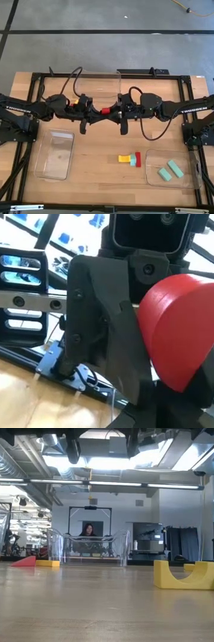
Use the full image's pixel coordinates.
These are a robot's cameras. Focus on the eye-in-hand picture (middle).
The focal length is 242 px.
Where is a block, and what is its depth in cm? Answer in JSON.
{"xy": [182, 326], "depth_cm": 9.4}
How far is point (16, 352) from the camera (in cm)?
61.0
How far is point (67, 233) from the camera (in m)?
2.81
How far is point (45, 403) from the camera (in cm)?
52.4
